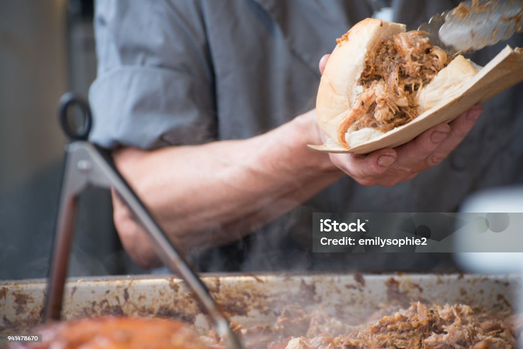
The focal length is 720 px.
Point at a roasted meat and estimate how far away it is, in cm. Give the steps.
Pixel: (394, 83)
Opposite edges: (343, 146), (428, 39)
Span in pixels = sqrt((428 - 343)**2 + (146 - 39)**2) = 137 px
Real span ~ 10.5 cm
Depth = focal length * real span / span in pixels = 720 * 10.5 / 137 = 55.2 cm
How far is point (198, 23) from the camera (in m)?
0.781
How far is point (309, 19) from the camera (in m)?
0.706
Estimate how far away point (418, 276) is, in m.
0.685
